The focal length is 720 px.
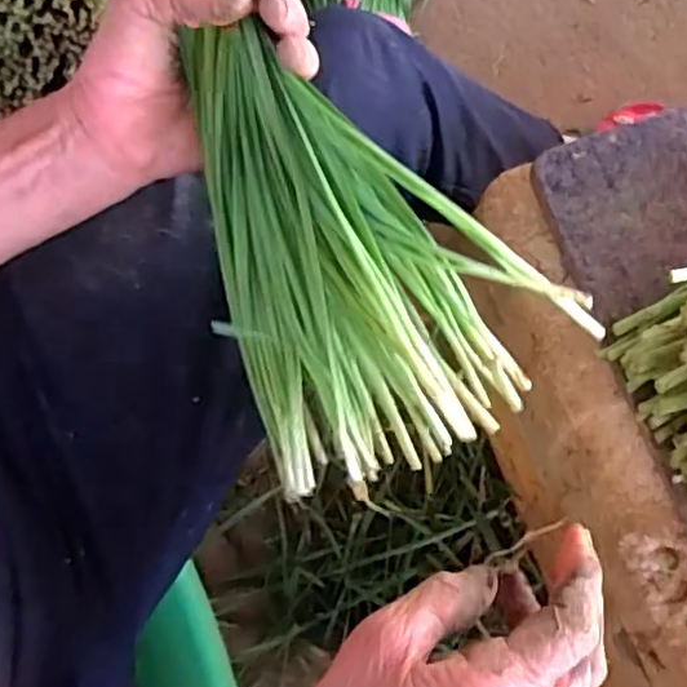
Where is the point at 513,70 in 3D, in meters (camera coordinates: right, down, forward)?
(0.223, -0.357, 0.895)

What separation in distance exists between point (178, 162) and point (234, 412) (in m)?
0.151

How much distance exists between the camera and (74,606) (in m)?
0.379

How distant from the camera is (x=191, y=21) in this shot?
1.093ft

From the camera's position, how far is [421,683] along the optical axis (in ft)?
0.816

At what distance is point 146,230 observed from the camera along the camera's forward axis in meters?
0.424

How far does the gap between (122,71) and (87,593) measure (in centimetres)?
24.6

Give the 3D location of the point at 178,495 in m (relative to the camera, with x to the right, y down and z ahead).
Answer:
(-0.084, 0.080, 0.417)

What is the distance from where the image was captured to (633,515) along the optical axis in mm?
398

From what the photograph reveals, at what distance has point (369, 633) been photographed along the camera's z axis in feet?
0.871

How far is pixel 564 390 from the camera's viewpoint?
428 millimetres

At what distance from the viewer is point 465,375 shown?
13.20 inches

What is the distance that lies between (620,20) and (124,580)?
35.20 inches

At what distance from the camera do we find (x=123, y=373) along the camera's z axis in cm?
41.5

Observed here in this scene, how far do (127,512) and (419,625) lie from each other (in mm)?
192

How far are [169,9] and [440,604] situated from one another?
0.279 meters

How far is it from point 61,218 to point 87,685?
8.68 inches

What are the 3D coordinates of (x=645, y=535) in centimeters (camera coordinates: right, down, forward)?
(17.1, 10.7, 38.9)
